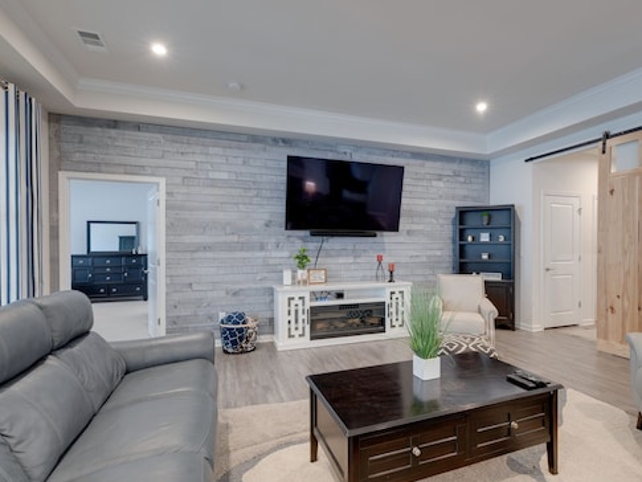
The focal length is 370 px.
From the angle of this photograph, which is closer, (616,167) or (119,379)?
(119,379)

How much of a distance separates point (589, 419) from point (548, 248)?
10.3 feet

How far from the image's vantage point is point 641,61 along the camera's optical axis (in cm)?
296

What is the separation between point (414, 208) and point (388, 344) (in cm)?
201

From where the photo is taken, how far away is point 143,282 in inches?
323

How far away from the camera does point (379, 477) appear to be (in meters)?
1.47

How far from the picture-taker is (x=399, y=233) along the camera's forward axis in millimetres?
5191

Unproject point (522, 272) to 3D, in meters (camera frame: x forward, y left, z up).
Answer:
(4.97, -2.88, -0.44)

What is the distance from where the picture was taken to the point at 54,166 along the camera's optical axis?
409 centimetres

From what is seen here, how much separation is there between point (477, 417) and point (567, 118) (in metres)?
3.79

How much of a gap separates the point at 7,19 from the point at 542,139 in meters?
5.13

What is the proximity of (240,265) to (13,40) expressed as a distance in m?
2.69

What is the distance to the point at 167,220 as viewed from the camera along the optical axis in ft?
14.4

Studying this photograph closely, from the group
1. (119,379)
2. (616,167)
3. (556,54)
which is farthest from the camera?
(616,167)

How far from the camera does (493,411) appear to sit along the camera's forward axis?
1.65 m

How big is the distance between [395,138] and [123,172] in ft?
10.5

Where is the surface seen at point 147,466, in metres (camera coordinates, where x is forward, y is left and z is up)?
(1.28, 0.57, -0.75)

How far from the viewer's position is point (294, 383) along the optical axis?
323cm

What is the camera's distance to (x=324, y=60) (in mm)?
3216

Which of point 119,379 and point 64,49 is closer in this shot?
point 119,379

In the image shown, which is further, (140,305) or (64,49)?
(140,305)

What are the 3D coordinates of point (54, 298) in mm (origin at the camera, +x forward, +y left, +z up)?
(2099, 1379, -306)

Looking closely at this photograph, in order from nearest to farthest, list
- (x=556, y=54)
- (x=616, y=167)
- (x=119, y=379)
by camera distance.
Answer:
(x=119, y=379) < (x=556, y=54) < (x=616, y=167)
